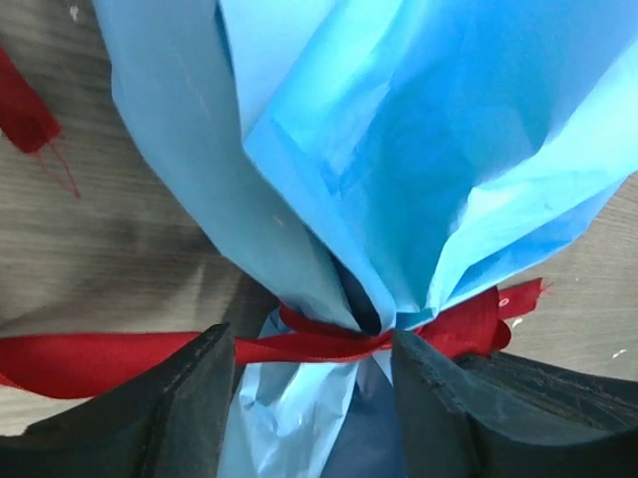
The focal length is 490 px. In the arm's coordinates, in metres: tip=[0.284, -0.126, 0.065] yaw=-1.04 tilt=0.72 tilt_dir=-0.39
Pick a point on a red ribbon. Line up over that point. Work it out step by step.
Red ribbon: at (61, 365)
Going straight down, the gripper lands at: (230, 272)
Gap right in the image ≈ -0.063 m
Gap up in the image ≈ -0.013 m
Image right, in the arm's axes = (cos(yaw), sin(yaw)) = (cos(-1.04), sin(-1.04)) = (0.506, -0.862)
Image up, in the arm's axes = (-sin(yaw), cos(yaw)) = (0.862, 0.506)
Move = gap right · image right + gap up · image up = -0.063 · (0.506, -0.862) + (-0.013) · (0.862, 0.506) = (-0.043, 0.048) m
New position = tip + move = (0.284, -0.126) + (-0.043, 0.048) = (0.241, -0.078) m
Distance to move = √((-0.043)² + 0.048²) = 0.064 m
Lined up to begin with (within 0.02 m)? 0.064 ≥ 0.02, so no
